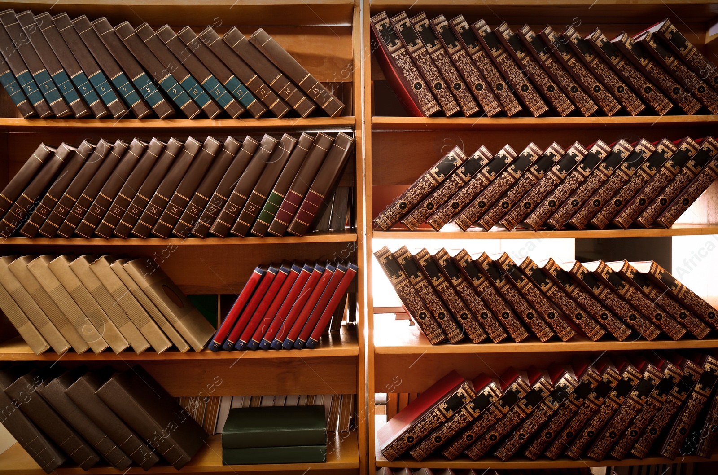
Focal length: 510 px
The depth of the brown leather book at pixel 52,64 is 109.4 centimeters.
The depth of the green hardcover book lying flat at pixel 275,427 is 116.9 centimeters.
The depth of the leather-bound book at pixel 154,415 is 114.1 centimeters.
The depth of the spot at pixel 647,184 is 112.1 centimeters.
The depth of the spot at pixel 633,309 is 114.3 centimeters.
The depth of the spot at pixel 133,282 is 110.9 centimeters.
